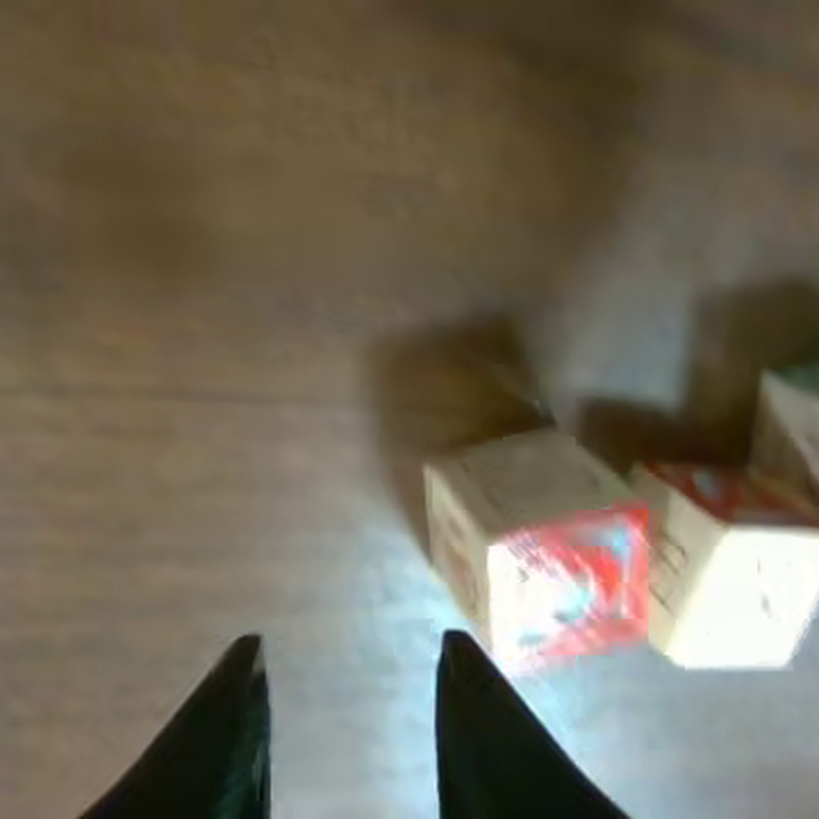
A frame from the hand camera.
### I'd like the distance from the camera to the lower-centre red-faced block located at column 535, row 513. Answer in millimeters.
approx. 126 mm

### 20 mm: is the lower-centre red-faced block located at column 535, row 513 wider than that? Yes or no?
yes

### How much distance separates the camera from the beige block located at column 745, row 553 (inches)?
approx. 5 in

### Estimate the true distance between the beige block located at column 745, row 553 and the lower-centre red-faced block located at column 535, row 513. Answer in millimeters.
approx. 45 mm

